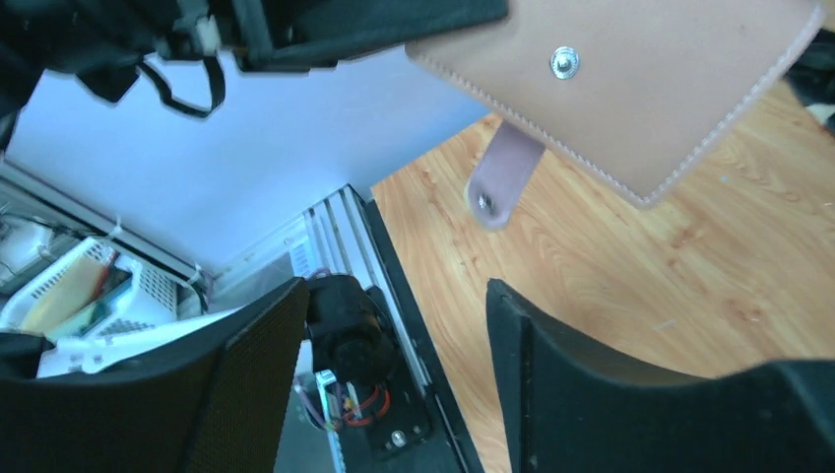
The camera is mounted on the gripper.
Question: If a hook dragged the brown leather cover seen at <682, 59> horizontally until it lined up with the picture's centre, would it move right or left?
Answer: left

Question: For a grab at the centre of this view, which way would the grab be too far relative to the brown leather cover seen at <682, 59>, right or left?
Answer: left

